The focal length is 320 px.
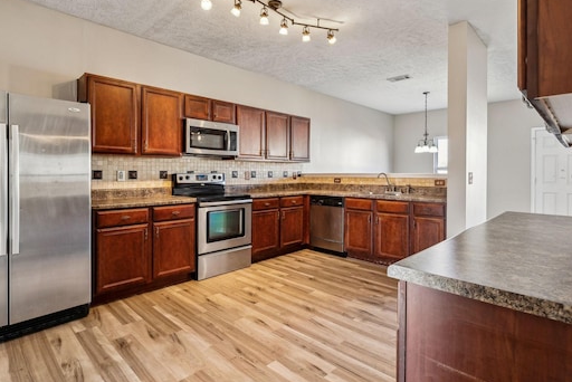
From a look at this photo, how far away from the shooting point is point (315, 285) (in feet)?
10.8

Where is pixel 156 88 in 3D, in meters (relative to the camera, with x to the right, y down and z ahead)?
(-1.37, -1.08, 3.29)

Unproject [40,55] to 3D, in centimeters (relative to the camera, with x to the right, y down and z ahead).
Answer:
(-225, -125, 282)

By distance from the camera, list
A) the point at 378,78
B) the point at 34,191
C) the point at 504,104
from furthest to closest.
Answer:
1. the point at 504,104
2. the point at 378,78
3. the point at 34,191

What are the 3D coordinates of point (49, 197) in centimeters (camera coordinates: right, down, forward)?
(-177, 4, 235)

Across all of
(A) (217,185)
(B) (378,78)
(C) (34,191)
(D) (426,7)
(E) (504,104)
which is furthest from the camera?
(E) (504,104)

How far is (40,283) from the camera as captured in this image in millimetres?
2355

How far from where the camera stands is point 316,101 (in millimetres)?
5889

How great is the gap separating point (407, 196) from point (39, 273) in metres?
3.71

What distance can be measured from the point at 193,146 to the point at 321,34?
189 cm

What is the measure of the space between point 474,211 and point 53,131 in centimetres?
398

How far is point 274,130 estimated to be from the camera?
184 inches

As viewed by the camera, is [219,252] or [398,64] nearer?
[219,252]

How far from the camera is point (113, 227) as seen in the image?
280 centimetres

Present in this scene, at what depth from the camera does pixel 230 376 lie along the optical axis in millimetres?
1869

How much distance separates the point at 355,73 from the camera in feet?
15.6

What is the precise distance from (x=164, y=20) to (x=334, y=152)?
4.04m

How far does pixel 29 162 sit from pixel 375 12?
315 centimetres

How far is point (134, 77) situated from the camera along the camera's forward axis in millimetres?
3430

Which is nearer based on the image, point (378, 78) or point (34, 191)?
point (34, 191)

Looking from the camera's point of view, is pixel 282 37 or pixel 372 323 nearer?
pixel 372 323

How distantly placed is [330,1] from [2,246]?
125 inches

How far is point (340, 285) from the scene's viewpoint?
331cm
